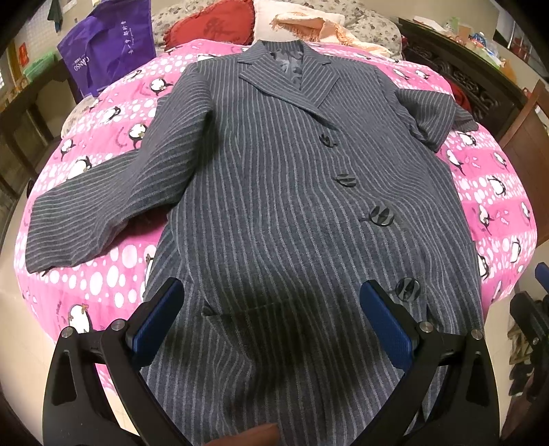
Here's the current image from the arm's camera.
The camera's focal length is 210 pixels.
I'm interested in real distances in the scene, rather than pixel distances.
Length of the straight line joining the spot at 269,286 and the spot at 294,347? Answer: Around 0.047 metres
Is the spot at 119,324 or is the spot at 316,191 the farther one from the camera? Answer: The spot at 316,191
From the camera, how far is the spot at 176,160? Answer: Around 0.169 metres
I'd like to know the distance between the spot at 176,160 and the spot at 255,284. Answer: Around 0.125 metres
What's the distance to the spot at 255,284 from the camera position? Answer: Around 0.151 metres
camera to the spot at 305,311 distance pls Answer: Around 0.140 metres
